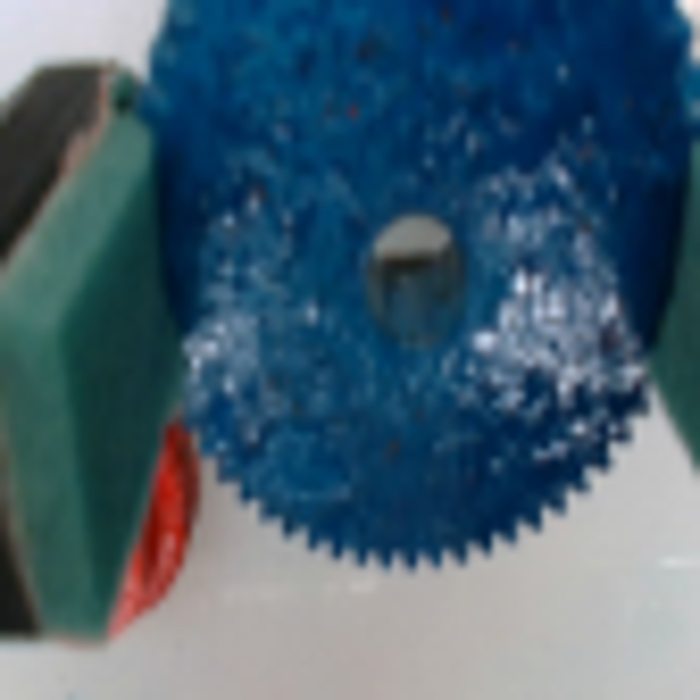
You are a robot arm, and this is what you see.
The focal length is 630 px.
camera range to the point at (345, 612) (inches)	13.6
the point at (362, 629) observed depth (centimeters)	34.6
